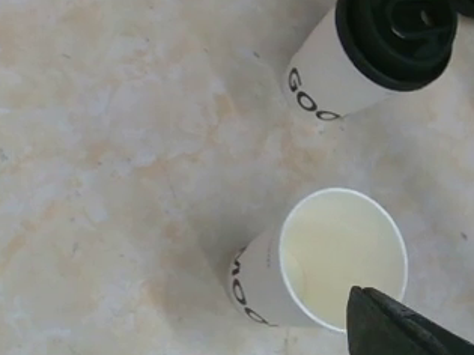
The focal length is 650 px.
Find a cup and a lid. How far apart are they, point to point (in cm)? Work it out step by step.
Cup: pixel (333, 250), depth ≈ 44.6 cm
Lid: pixel (395, 14), depth ≈ 42.6 cm
Offset across the image ≈ 16.0 cm
Depth offset = 44.6 - 42.6 = 2.0 cm
Total distance = √(offset across the image² + depth offset²) = √(16.0² + 2.0²) = 16.1 cm
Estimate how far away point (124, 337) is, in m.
0.451
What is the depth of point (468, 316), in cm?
54.0
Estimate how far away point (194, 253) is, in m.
0.480
